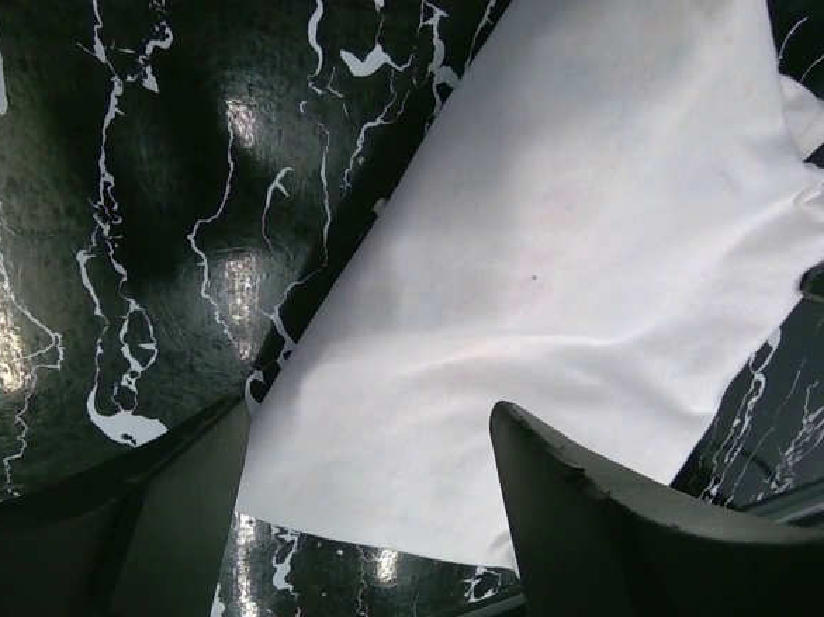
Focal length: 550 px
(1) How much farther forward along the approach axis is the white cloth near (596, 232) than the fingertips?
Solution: 2.6 inches.
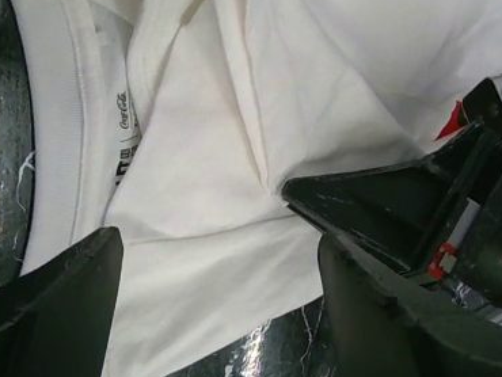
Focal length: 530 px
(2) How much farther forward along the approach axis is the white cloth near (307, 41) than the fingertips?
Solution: 5.4 inches.
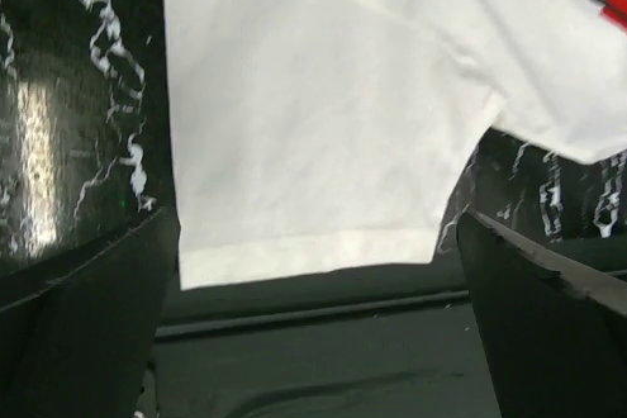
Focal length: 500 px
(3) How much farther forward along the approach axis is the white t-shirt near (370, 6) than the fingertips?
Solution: 8.3 inches.
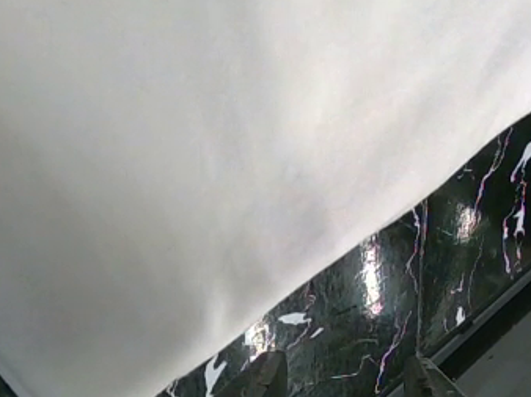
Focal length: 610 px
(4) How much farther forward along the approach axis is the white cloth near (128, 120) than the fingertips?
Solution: 0.8 inches.
